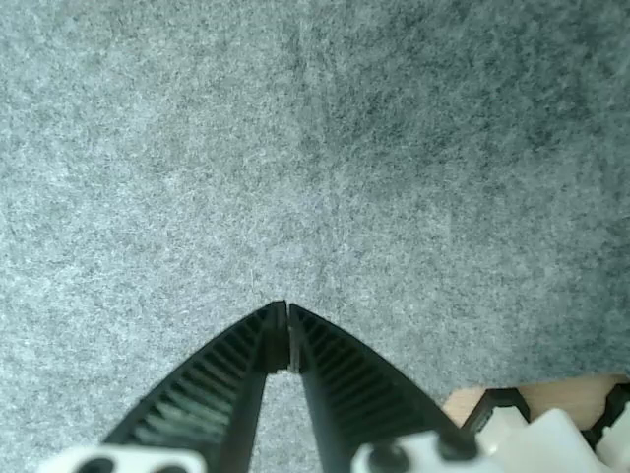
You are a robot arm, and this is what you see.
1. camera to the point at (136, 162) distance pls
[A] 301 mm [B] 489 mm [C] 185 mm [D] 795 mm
C
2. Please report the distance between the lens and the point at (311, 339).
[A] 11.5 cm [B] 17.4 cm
A
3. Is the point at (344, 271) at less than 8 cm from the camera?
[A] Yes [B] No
B
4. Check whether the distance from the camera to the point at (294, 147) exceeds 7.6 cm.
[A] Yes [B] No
A
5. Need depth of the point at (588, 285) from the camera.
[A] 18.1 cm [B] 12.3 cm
A
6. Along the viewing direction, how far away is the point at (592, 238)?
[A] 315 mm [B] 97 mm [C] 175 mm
C
